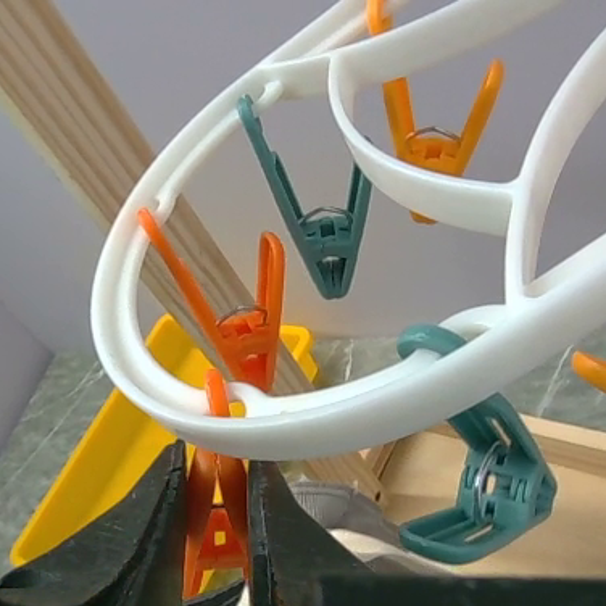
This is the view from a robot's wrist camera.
Determine if the end effector, advanced 100 mm along its pointing direction, would still be short of the orange clothespin at x=245, y=337.
No.

What is the distance that the fingertips are from the teal clothespin at x=327, y=234?
85 mm.

Tell me the sideways offset of the orange clothespin at x=245, y=337 relative to the end effector.
Right: 6 mm.

